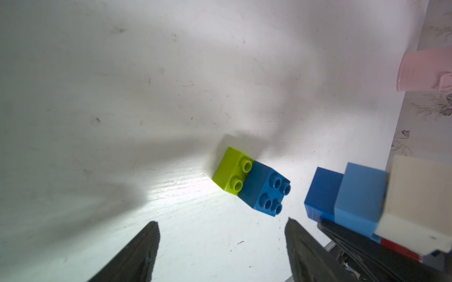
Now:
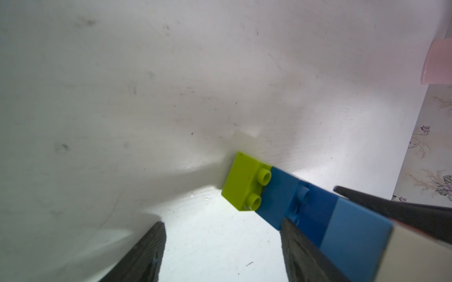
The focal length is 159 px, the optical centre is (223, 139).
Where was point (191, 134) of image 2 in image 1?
[191, 118]
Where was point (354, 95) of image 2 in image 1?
[332, 97]
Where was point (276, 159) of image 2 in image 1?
[262, 147]
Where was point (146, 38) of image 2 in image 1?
[159, 42]
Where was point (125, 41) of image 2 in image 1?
[144, 44]
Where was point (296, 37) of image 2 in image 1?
[276, 46]
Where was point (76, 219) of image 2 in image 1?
[100, 179]
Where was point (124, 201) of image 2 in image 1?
[137, 168]
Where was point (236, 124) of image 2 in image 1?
[228, 113]
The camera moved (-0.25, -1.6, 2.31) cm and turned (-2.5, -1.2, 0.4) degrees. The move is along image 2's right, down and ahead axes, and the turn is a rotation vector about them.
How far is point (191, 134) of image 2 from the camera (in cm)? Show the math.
Match in image 1: (191, 118)
Lens distortion: small
Without the rotation = (191, 118) rotated by (2.5, 1.2, -0.4) degrees = (194, 111)
Parallax in y = 111 − 134 = -23 px
Pixels from centre = 111 − 139 = -28 px
Depth = (focal length × move down − pixels from centre × move ahead) ÷ parallax = (159 × (-1.6) − (-28) × 2.31) ÷ (-23) = (-254.4 − (-64.68)) ÷ (-23) = -189.72 ÷ (-23) = 8.2 cm
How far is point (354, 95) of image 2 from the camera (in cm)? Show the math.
Match in image 1: (332, 97)
Lens distortion: small
Without the rotation = (332, 97) rotated by (2.5, 1.2, -0.4) degrees = (338, 88)
Parallax in x = 338 − 354 = -16 px
Pixels from centre = 338 − 223 = 115 px
Depth = (focal length × move right − pixels from centre × move ahead) ÷ parallax = (159 × (-0.25) − 115 × 2.31) ÷ (-16) = (-39.75 − 265.65) ÷ (-16) = -305.4 ÷ (-16) = 19.1 cm
